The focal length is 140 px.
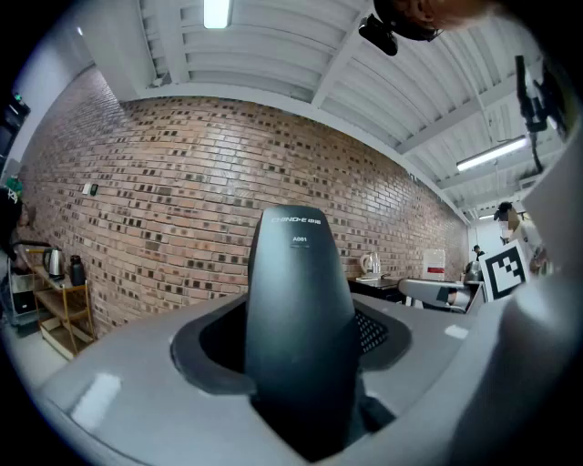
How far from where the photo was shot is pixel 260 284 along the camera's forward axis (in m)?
0.081

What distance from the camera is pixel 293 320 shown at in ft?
0.226

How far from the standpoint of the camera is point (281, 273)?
0.085 meters

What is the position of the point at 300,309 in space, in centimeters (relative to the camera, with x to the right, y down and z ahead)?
(0.4, 4.5, 7.3)

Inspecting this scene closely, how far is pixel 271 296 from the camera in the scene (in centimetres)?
7.7

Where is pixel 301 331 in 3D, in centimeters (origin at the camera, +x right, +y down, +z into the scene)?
(0.5, 5.4, 6.5)

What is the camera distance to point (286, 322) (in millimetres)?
68

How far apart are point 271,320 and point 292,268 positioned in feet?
0.113

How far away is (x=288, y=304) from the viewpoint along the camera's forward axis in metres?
0.074

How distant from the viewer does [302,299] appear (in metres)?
0.076

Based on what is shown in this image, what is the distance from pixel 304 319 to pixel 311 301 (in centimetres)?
1.1

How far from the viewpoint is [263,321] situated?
6.8 centimetres

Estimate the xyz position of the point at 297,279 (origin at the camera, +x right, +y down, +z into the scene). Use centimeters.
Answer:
(0.3, 3.0, 8.3)

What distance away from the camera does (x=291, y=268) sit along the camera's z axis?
0.287 feet

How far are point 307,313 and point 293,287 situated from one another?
18 millimetres
